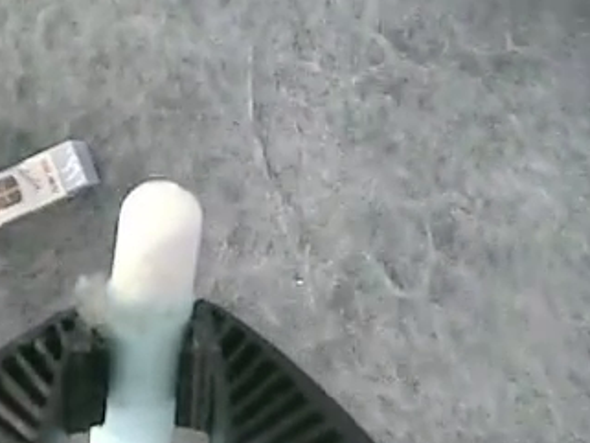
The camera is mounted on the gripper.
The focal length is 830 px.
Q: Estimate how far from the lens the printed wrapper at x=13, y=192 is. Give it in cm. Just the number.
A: 28.3
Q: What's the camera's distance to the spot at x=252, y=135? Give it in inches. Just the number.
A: 11.2
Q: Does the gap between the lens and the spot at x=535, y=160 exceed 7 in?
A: yes
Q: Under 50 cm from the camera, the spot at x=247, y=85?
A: yes
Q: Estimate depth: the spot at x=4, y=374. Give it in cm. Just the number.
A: 10.8
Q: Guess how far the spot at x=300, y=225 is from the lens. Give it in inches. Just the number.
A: 11.1
